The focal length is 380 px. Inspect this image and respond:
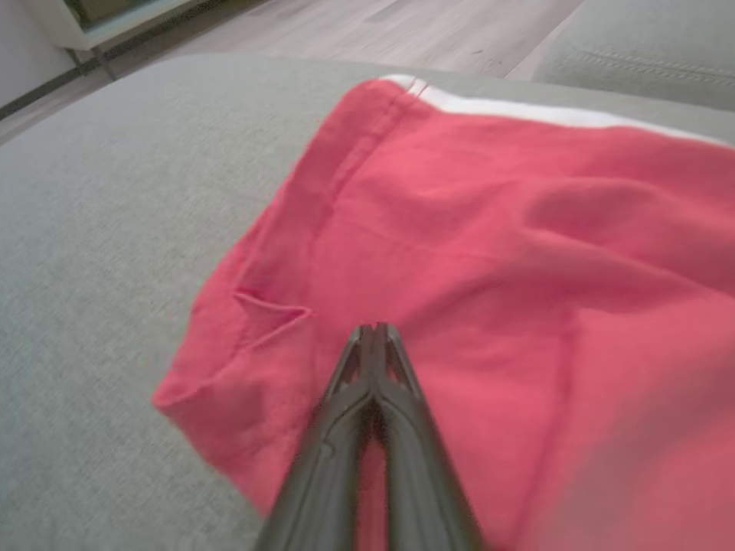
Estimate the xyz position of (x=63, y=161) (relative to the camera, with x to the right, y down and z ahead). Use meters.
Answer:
(-0.255, -0.096, 0.317)

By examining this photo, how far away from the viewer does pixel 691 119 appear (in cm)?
20.2

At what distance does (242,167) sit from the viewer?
0.772 feet

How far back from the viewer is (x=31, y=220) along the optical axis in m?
0.26

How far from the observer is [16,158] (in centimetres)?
35.7

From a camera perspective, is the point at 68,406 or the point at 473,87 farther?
the point at 473,87

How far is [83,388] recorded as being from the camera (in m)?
0.15

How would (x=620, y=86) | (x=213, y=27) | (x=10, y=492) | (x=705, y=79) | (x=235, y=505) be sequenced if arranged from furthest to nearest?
(x=213, y=27), (x=620, y=86), (x=705, y=79), (x=10, y=492), (x=235, y=505)

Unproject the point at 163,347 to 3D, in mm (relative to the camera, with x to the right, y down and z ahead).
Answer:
(-84, 30, 152)

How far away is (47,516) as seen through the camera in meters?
0.12

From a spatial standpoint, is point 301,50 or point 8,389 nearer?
point 8,389

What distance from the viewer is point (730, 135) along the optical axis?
7.22 inches

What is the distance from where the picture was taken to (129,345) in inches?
6.22

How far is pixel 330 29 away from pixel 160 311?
182.6 cm

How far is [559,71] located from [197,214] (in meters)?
0.40

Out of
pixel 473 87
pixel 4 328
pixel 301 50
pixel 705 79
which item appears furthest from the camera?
pixel 301 50

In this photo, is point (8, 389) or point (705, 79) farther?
point (705, 79)

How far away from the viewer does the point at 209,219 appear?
20.4cm

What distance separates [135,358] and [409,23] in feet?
5.64

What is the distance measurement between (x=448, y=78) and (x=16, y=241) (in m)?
0.32

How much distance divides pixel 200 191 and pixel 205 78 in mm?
232

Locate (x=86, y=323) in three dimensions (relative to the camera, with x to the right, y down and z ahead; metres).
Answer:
(-0.133, 0.023, 0.174)

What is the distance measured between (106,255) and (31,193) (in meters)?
0.15
